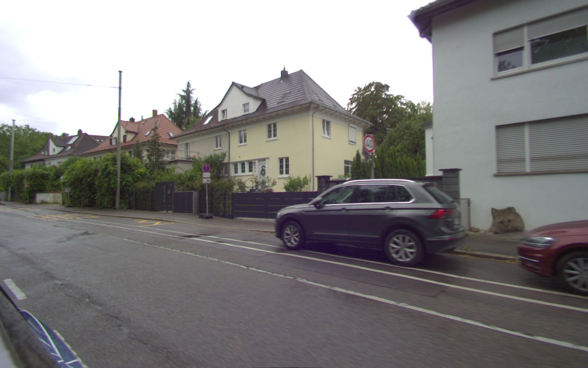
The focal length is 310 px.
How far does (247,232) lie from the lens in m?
11.0

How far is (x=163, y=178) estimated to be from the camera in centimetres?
2339

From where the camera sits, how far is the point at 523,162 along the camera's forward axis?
363 inches

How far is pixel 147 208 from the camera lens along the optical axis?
19.9 meters

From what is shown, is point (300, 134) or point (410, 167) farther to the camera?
point (300, 134)

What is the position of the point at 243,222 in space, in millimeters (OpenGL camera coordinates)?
(-2086, -1735, -13785)

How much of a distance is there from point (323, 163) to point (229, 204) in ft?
32.9

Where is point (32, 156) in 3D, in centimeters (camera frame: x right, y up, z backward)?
(-5534, 559, -6575)

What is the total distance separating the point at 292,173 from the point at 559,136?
53.5 ft

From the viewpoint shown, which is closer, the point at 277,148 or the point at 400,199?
the point at 400,199

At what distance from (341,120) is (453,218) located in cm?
2089

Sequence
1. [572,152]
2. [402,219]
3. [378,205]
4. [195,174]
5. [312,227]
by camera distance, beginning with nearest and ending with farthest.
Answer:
[402,219] < [378,205] < [312,227] < [572,152] < [195,174]

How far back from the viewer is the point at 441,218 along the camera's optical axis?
5451 mm

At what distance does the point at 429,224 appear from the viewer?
5.53 m

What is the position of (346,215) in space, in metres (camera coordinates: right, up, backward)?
(1.22, -0.66, -6.49)

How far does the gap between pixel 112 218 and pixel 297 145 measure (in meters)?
12.9

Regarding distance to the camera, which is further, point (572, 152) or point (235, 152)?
point (235, 152)

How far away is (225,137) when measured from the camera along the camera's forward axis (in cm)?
2871

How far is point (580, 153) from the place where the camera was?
27.5ft

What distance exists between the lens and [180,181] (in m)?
24.7

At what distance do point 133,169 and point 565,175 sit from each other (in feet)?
78.8

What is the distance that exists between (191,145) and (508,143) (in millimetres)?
28779

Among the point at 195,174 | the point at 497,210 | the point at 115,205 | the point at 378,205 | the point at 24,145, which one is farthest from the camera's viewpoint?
the point at 24,145
